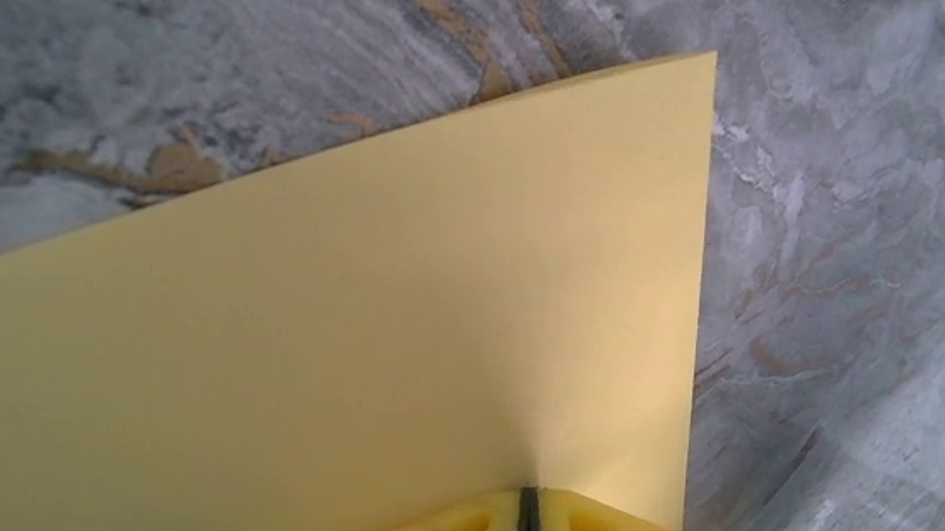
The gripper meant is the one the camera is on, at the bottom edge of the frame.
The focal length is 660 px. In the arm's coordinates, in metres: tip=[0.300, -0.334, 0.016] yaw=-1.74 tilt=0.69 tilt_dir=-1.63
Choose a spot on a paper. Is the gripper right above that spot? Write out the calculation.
Paper: pixel (243, 376)
Going straight down, the gripper lands at: (517, 517)
Offset right in the picture ~ -0.033 m
Offset up in the picture ~ 0.035 m
Picture right, in the arm's axes = (cos(yaw), sin(yaw)) = (cos(-1.74), sin(-1.74)) = (-0.168, -0.986)
Picture up, in the arm's axes = (-sin(yaw), cos(yaw)) = (0.986, -0.168)
Move = offset right * picture right + offset up * picture up = -0.033 * (-0.168, -0.986) + 0.035 * (0.986, -0.168) = (0.040, 0.027) m
New position = tip + move = (0.300, -0.334) + (0.040, 0.027) = (0.340, -0.307) m
Length of the move = sqrt(0.040**2 + 0.027**2) = 0.048 m
Lined up (within 0.02 m)? 0.048 >= 0.02, so no
